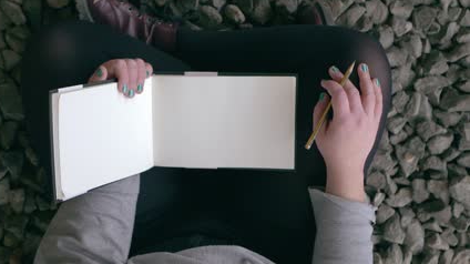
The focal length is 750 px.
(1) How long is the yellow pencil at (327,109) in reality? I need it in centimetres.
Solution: 13.3
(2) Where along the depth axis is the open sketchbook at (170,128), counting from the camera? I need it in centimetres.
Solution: 103.2
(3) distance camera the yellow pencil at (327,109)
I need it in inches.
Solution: 40.2
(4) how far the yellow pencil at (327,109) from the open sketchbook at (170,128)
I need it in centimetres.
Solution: 21.6
